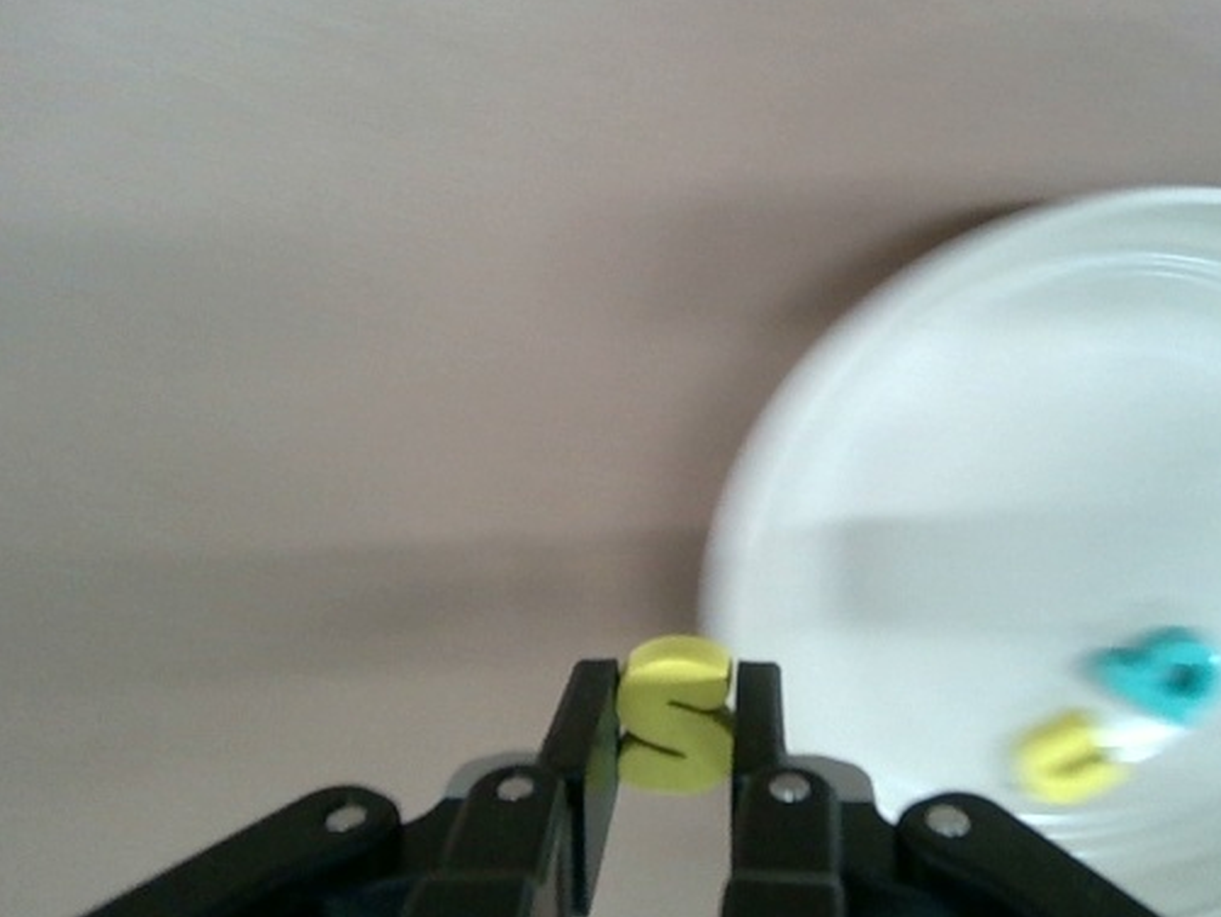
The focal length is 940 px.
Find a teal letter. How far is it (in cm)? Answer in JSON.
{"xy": [1161, 670], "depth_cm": 24.8}
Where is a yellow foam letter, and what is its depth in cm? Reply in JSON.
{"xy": [677, 711], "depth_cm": 14.7}
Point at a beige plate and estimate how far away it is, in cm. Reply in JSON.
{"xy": [1127, 546], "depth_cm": 24.0}
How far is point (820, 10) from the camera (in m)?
0.206
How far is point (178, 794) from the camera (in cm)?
25.3
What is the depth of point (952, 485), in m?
0.232
